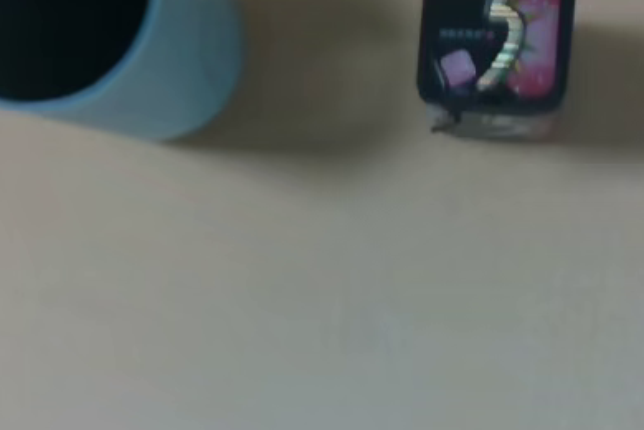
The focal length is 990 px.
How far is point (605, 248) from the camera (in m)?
0.348
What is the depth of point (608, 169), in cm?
34.4
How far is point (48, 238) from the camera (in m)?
0.366
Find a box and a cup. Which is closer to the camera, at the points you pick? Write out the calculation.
Box: at (499, 45), depth ≈ 26.5 cm
Cup: at (58, 28), depth ≈ 32.2 cm
Comparison: 26.5 < 32.2
Answer: box
